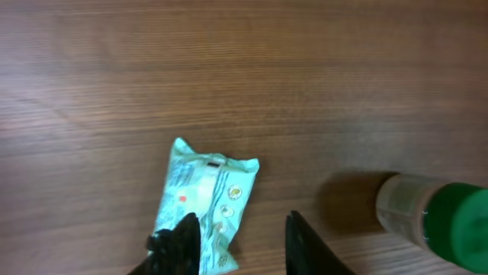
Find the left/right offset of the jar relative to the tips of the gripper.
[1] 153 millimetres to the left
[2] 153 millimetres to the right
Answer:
[2]
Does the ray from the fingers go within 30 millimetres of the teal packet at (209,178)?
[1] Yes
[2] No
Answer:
[2]
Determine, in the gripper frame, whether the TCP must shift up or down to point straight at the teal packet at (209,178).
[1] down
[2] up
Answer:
[1]
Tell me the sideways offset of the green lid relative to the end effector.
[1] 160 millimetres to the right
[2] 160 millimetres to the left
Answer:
[1]
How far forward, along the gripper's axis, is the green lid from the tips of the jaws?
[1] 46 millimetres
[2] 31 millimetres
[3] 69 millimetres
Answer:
[3]
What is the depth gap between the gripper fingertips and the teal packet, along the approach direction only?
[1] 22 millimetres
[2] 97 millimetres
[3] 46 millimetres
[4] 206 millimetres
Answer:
[2]
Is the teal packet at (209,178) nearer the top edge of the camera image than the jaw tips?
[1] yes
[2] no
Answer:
[1]
